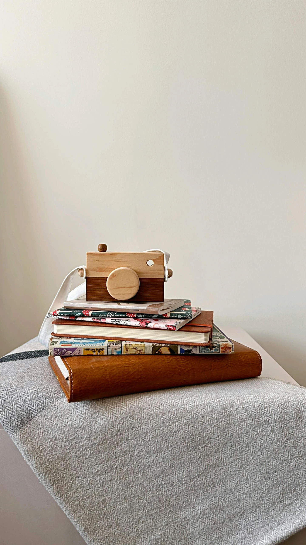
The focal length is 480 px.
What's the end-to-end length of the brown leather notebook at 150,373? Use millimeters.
222
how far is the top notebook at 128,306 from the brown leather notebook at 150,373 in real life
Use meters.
0.084
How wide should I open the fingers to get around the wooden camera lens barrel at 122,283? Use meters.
0.040
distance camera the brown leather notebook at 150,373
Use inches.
20.5
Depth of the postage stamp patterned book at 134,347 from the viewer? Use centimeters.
53.8
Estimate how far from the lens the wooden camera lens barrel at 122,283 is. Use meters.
0.573
